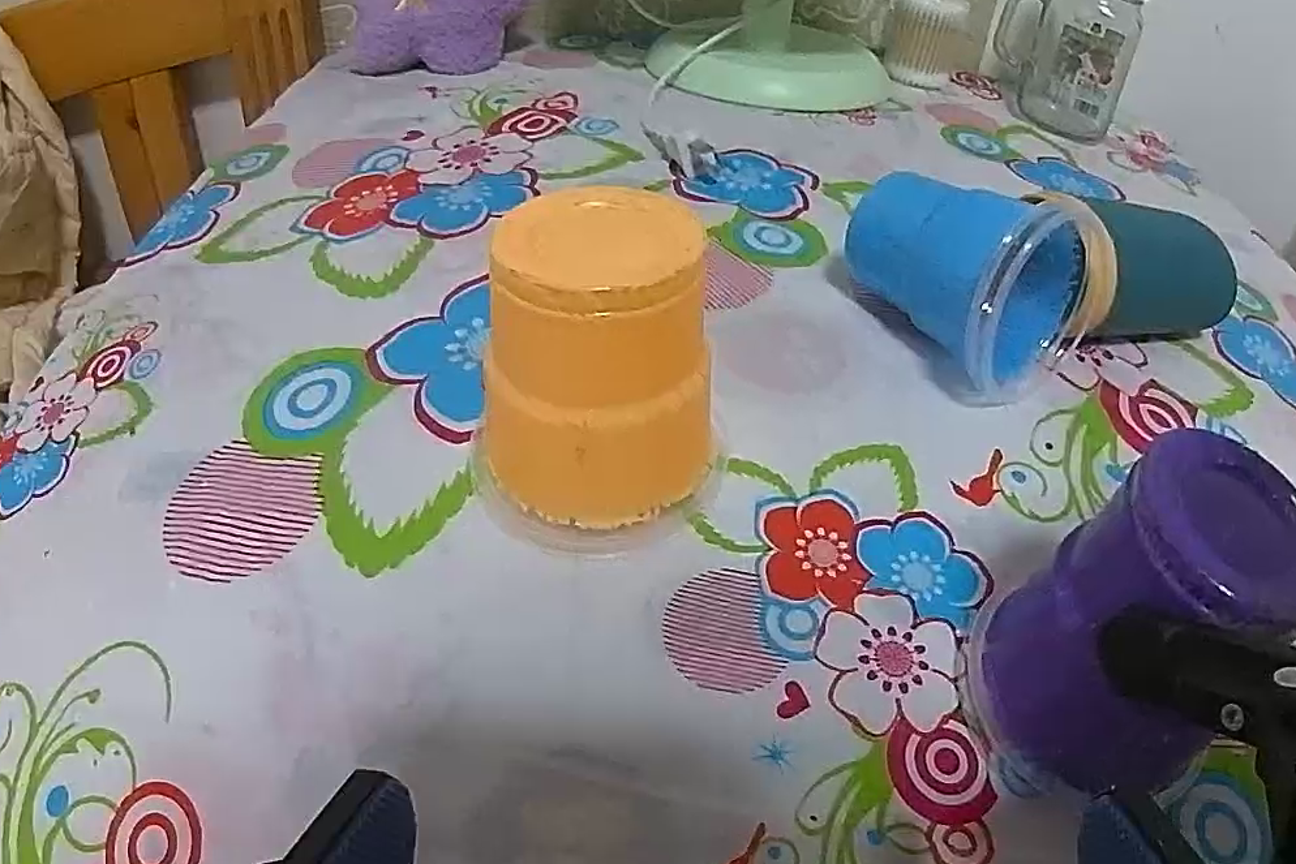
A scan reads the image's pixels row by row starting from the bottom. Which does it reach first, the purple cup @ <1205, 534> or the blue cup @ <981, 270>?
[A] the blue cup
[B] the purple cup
[B]
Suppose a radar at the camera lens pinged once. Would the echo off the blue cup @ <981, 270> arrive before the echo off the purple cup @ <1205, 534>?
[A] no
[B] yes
[A]
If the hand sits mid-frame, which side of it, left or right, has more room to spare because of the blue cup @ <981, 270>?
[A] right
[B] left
[B]
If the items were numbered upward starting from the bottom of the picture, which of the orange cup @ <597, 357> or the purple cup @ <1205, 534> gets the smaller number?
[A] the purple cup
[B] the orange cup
[A]
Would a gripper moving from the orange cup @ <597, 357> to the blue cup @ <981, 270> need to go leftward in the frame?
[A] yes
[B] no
[B]
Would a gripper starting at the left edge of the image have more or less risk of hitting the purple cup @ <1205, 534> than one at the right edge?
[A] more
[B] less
[B]
